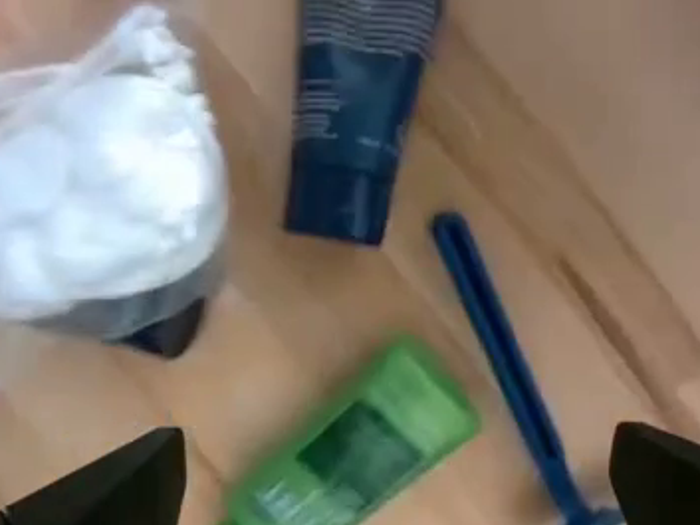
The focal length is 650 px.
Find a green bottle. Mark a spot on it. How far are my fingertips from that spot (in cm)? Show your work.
Where the fingertips would meet: at (414, 461), depth ≈ 10.9 cm
Green bottle: at (375, 440), depth ≈ 19.0 cm
Forward = object depth - fingertip depth = 19.0 - 10.9 = 8.1 cm
Right of the fingertips ≈ -0.4 cm
Down from the fingertips ≈ 0.8 cm
Straight-line distance = sqrt(forward^2 + right^2 + down^2) = sqrt(8.1^2 + (-0.4)^2 + 0.8^2) = 8.1 cm
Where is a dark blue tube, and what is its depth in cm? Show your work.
Position in the image: (365, 36)
Edge pixels: (294, 114), (407, 122)
Size in pixels = sqrt((407 - 294)^2 + (122 - 114)^2) = 113 px
Real size ≈ 3.0 cm
Distance from the camera = focal length * real size / size in pixels = 650 * 3.0 / 113 = 17.3 cm
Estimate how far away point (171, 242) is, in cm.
17.6
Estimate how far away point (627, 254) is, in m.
0.193
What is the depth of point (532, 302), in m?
0.199
